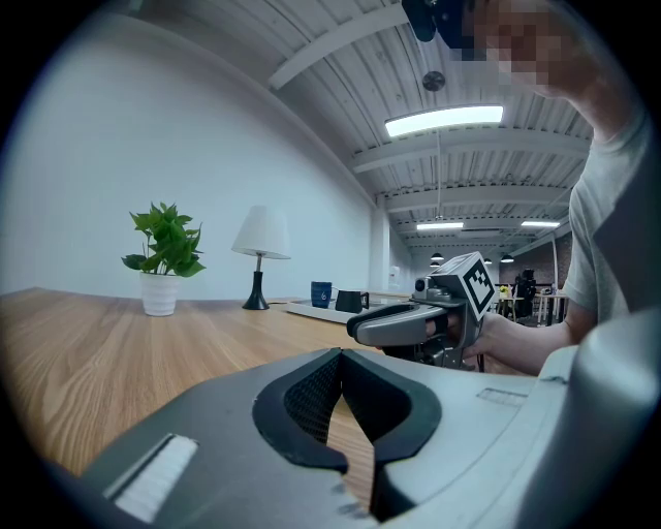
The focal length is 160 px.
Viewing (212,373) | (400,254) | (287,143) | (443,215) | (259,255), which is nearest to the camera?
(212,373)

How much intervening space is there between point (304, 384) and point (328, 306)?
0.511 metres

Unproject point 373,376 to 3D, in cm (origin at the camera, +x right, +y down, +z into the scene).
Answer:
(2.0, 5.4, 6.5)

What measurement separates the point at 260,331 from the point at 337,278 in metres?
1.778

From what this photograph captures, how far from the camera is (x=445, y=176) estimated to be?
2277mm

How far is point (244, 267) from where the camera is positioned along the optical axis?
1063mm

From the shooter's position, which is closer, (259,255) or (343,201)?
(259,255)

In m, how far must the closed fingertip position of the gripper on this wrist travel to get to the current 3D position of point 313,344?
0.185

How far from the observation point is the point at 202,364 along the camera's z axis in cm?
14.3

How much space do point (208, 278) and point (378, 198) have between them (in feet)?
10.832

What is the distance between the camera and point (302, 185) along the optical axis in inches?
60.55

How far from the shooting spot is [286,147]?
1329 mm

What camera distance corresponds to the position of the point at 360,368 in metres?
0.076

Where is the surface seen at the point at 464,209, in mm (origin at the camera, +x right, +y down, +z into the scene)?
(3154, -1339, 2977)

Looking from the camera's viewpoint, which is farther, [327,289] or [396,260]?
[396,260]

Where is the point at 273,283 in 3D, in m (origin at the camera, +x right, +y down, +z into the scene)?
(-0.512, 0.161, 1.284)

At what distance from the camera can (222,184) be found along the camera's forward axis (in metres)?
0.885

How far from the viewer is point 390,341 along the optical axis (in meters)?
0.116

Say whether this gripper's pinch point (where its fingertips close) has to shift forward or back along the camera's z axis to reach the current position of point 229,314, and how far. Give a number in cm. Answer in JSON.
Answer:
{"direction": "forward", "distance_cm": 27.8}

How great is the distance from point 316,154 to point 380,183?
1.765 m

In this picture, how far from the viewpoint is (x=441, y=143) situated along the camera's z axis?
4.770 feet

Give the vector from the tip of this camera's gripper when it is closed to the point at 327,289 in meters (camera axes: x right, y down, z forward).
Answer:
(-0.025, 0.034, 0.430)

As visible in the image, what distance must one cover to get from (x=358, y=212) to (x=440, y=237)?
125.98 inches

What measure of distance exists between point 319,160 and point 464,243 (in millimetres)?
4614

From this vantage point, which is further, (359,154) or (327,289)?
(359,154)

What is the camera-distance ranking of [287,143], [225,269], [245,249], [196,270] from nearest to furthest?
[196,270]
[245,249]
[225,269]
[287,143]

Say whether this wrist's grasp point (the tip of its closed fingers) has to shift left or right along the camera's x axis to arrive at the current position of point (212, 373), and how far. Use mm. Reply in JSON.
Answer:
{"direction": "left", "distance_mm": 148}
